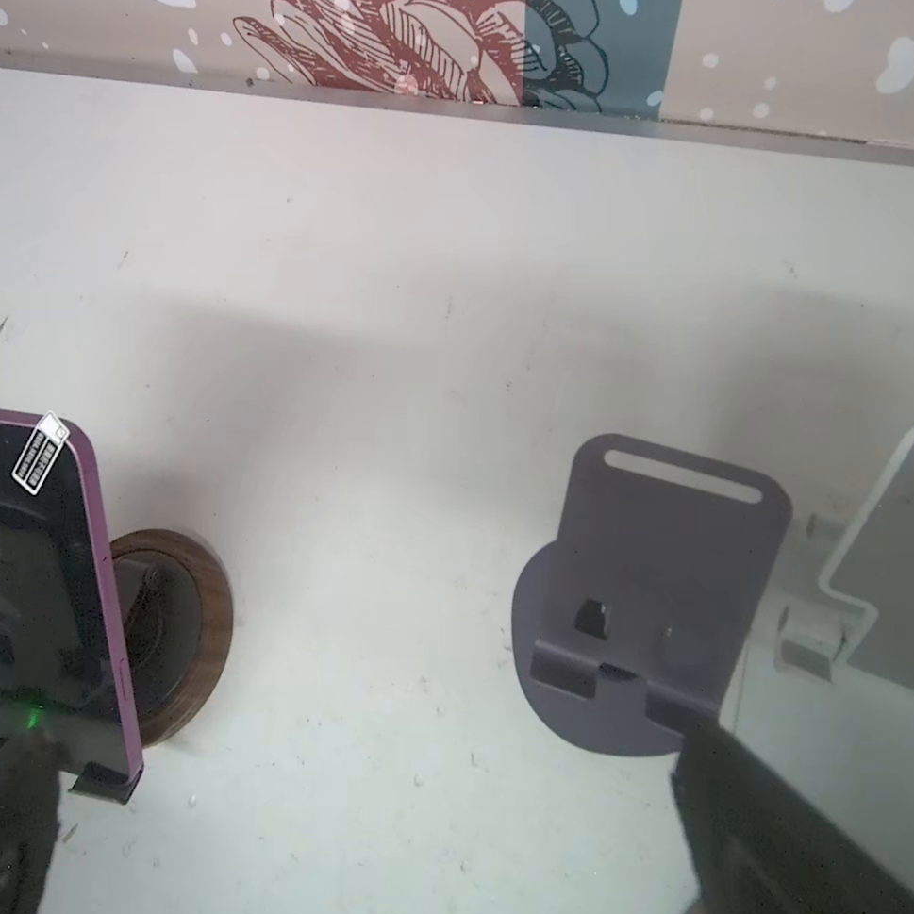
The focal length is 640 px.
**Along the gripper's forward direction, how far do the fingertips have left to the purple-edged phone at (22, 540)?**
4.4 inches.

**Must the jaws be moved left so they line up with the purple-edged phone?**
Yes.

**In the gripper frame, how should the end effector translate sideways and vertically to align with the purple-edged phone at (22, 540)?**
Left 4.8 inches, then down 2.0 inches.

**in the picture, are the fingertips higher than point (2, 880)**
Yes.

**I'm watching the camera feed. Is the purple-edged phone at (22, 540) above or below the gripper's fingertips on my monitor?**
Above.

